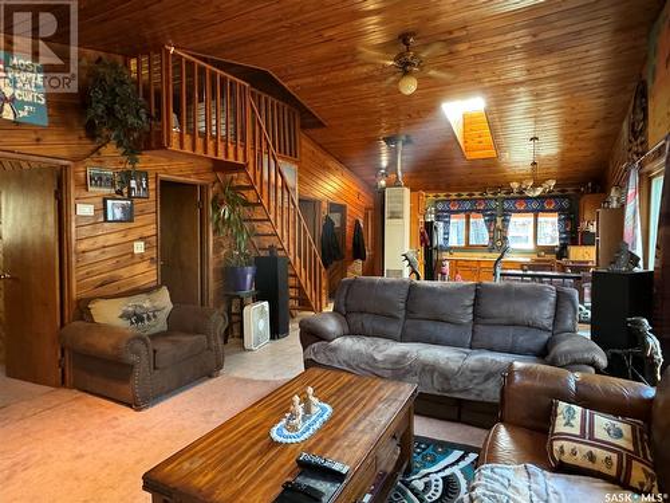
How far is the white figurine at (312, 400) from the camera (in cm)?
193.1
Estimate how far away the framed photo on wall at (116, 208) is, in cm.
389.3
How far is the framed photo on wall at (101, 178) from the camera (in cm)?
371.9
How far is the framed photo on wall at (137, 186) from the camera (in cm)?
405.9
